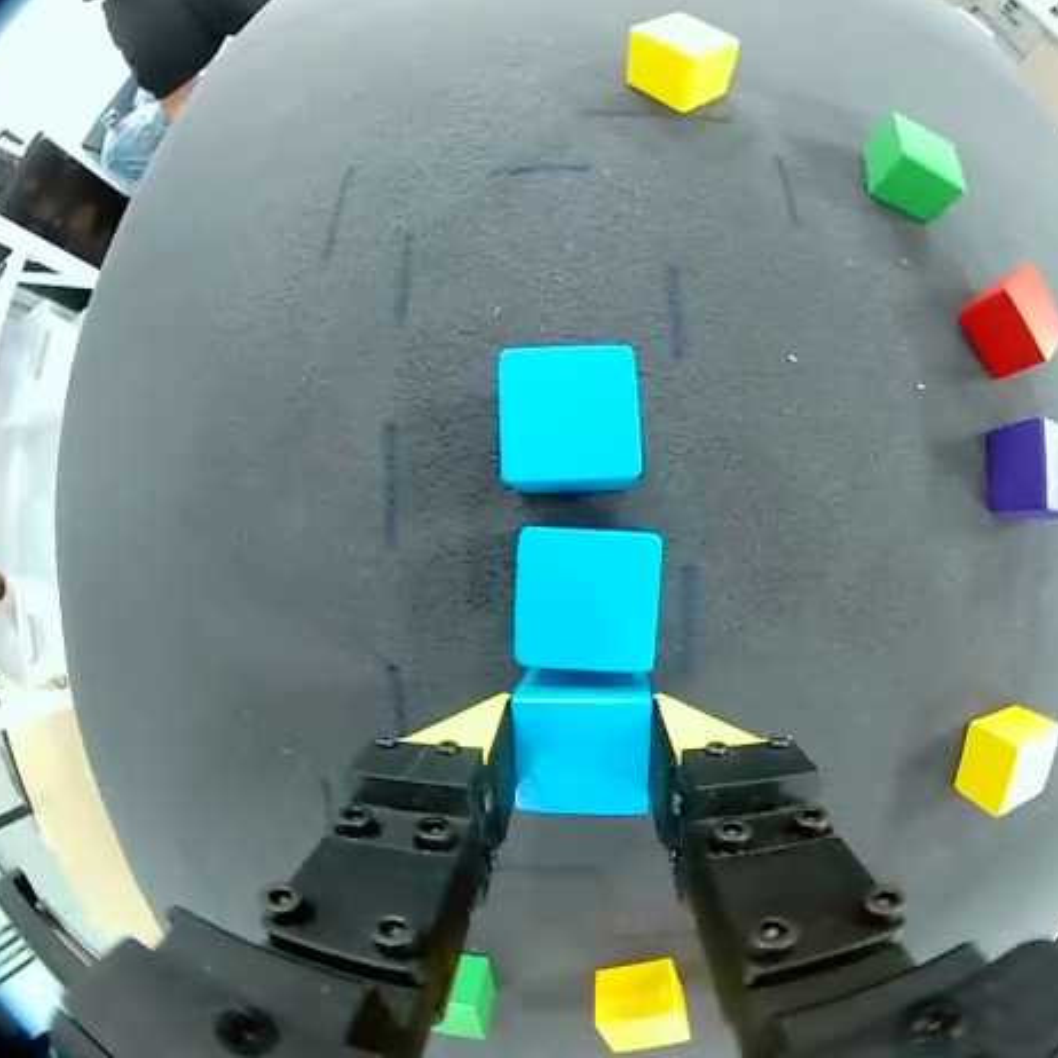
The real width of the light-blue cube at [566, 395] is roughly 1.2 inches.
